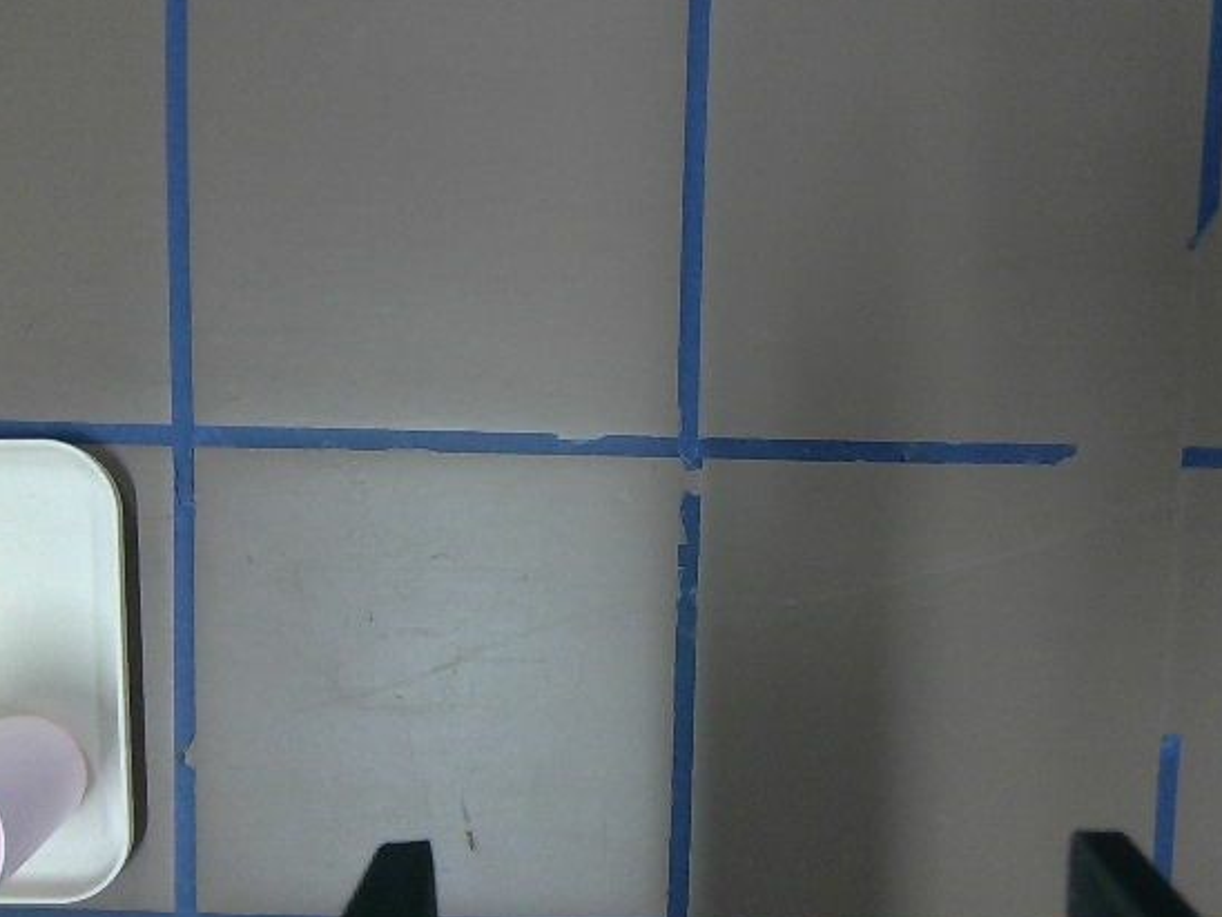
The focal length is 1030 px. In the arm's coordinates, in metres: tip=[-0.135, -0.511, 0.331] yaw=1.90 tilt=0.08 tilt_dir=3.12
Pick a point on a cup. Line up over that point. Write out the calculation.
Cup: at (14, 768)
Spot straight below the gripper: (678, 583)
Offset right in the image ~ -0.288 m
Offset up in the image ~ -0.066 m
Image right, in the arm's axes = (cos(yaw), sin(yaw)) = (cos(1.90), sin(1.90)) = (-0.323, 0.946)
Image up, in the arm's axes = (-sin(yaw), cos(yaw)) = (-0.946, -0.323)
Move = offset right * image right + offset up * image up = -0.288 * (-0.323, 0.946) + (-0.066) * (-0.946, -0.323) = (0.155, -0.251) m
Target = tip + move = (-0.135, -0.511) + (0.155, -0.251) = (0.020, -0.762) m
Distance to move = sqrt(0.155**2 + (-0.251)**2) = 0.295 m
Already lined up (within 0.02 m)? 0.295 >= 0.02, so no
